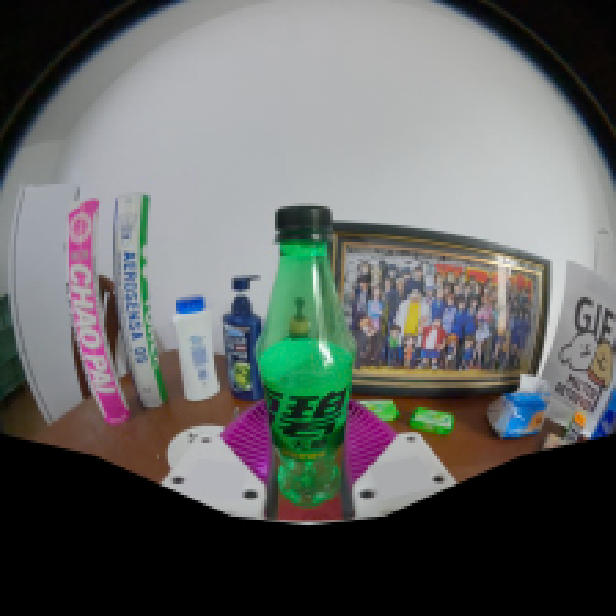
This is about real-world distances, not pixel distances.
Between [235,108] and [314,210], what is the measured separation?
67.5 centimetres

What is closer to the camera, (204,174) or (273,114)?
(273,114)

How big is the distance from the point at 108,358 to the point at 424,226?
0.685 metres

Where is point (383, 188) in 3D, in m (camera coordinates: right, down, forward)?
(0.169, -0.267, 0.476)

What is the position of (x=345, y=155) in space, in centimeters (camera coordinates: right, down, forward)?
(8.4, -35.0, 47.1)

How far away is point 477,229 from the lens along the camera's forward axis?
1.482ft

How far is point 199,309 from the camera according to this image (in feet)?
1.325

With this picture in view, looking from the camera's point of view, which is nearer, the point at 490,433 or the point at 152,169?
the point at 490,433

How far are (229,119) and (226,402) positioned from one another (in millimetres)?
714

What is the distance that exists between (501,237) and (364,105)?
0.480 m

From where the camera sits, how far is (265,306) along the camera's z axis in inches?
23.10

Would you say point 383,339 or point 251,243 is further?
point 251,243

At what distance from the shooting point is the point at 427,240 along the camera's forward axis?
0.430m

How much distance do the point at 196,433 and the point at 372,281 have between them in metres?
0.411

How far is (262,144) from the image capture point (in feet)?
1.614

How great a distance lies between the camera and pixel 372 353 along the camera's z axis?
1.582 ft

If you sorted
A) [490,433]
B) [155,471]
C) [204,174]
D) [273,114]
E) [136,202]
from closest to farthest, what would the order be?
[155,471] → [136,202] → [490,433] → [273,114] → [204,174]

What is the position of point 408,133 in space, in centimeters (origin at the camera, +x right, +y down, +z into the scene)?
(24.1, -42.0, 42.7)

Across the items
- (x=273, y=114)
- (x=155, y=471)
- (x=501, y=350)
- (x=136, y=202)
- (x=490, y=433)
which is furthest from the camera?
(x=273, y=114)

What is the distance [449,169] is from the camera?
16.93 inches

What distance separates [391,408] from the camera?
0.404m

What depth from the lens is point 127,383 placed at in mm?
430

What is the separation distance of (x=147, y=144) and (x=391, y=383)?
3.405ft
